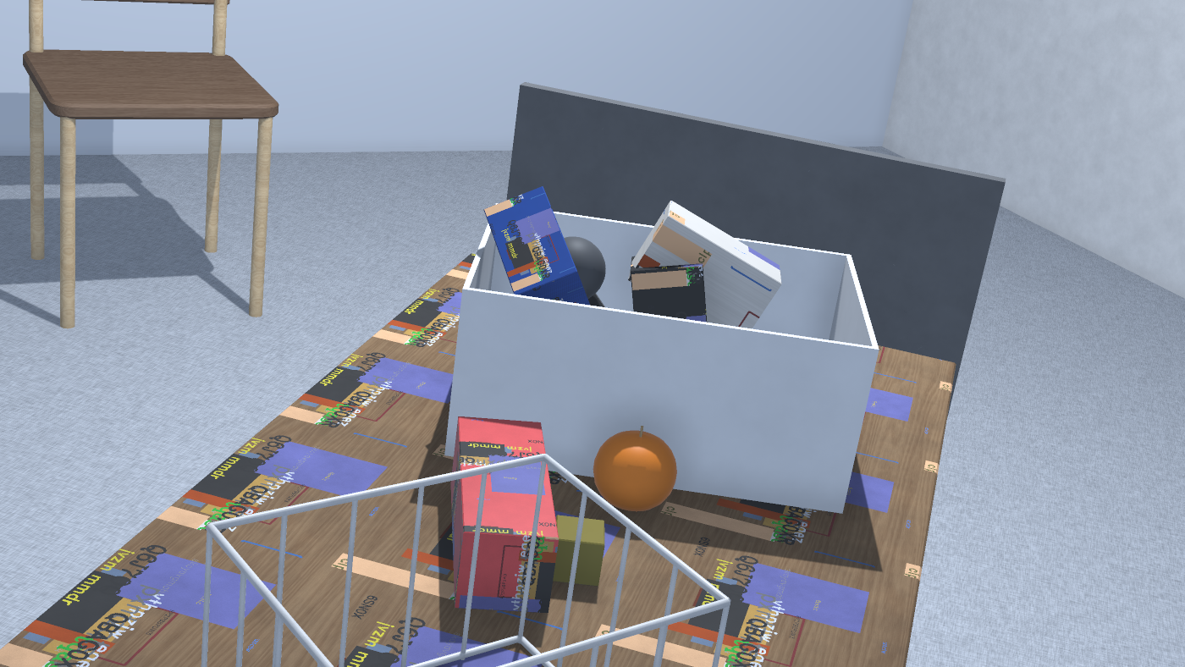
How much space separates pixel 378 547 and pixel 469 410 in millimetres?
193

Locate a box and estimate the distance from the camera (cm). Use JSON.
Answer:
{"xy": [534, 249], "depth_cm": 143.1}

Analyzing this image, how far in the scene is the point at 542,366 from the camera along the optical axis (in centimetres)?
141.0

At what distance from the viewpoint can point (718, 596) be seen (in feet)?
3.20

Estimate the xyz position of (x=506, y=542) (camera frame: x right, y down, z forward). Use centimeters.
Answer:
(-6.7, 16.3, 119.6)

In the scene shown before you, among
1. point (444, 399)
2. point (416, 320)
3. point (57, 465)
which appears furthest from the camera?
point (57, 465)

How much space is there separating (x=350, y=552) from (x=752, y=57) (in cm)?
403.2

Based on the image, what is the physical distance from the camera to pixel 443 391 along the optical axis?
1579mm

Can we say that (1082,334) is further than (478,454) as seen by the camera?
Yes

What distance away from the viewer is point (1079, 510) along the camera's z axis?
290.2cm

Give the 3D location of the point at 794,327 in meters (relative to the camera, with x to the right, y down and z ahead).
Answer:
(0.218, -0.006, 1.654)

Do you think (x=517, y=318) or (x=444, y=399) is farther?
(x=444, y=399)

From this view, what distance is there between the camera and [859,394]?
140.2 cm

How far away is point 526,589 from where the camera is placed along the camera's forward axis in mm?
1164

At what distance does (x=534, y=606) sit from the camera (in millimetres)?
1222

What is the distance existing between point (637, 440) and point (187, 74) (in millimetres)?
2105

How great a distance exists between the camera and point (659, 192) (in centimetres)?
204.7

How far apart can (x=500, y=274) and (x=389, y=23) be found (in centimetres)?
279.9
